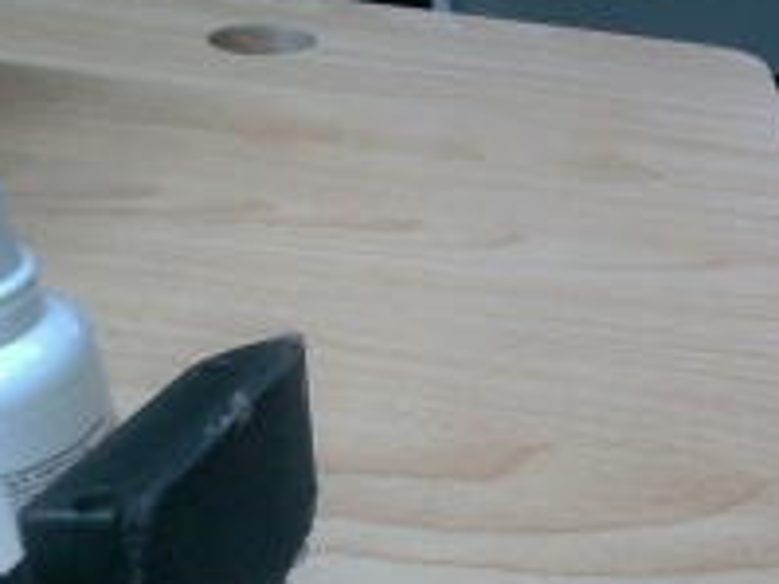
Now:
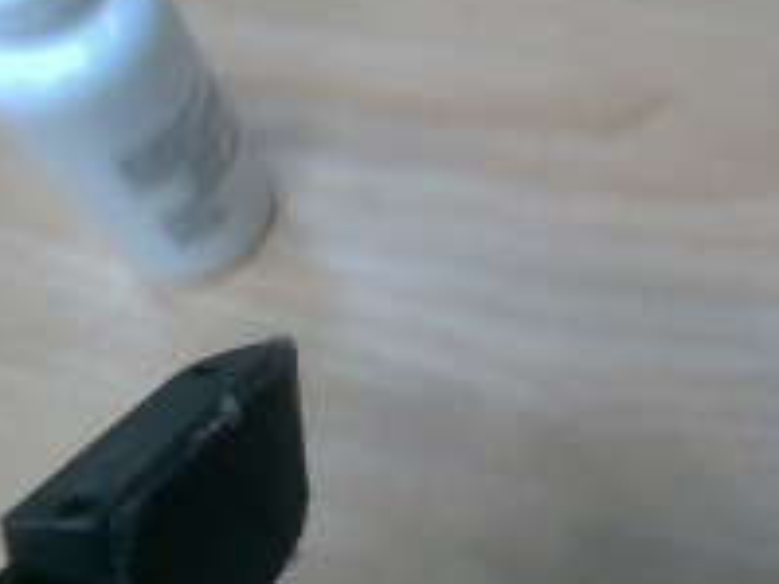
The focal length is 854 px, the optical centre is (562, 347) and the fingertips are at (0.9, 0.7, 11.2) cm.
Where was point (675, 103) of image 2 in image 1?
[543, 456]
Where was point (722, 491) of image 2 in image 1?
out of view
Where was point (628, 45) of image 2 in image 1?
[496, 411]
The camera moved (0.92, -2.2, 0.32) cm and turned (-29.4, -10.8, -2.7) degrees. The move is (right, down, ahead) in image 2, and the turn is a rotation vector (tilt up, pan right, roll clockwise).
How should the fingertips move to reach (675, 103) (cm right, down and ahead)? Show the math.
Match in image 1: (543, 456)
Lens distortion: small
Corrected for the turn = (543, 456) rotated by (29.4, 10.8, 2.7) degrees = (719, 0)
Shift in y = 0 - 103 = -103 px
Pixels from centre = 0 - 347 = -347 px
Depth = (focal length * move down - pixels from centre * move ahead) / shift = (854 * (-2.2) - (-347) * 0.32) / (-103) = (-1878.8 - (-111.04)) / (-103) = -1767.76 / (-103) = 17.2 cm
Right of the camera = (x - centre x) * depth / focal length = (675 - 562) * 17.2 / 854 = 2.3 cm
Down from the camera = (y - centre y) * depth / focal length = (103 - 347) * 17.2 / 854 = -4.9 cm
Offset = (right, down, depth) - fingertips = (2.3, -4.9, 17.2) - (0.9, 0.7, 11.2) = (1.4, -5.6, 6.0) cm
Between the fingers? no
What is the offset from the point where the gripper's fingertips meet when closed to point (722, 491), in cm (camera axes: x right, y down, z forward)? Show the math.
Match in image 1: out of view, so can't triangulate
Depth by eye ≈ 13.8 cm
Right of the camera = (x - centre x) * depth / focal length = (722 - 562) * 13.8 / 854 = 2.6 cm
Down from the camera = (y - centre y) * depth / focal length = (491 - 347) * 13.8 / 854 = 2.3 cm
Offset = (right, down, depth) - fingertips = (2.6, 2.3, 13.8) - (0.9, 0.7, 11.2) = (1.7, 1.6, 2.6) cm
Between the fingers? no
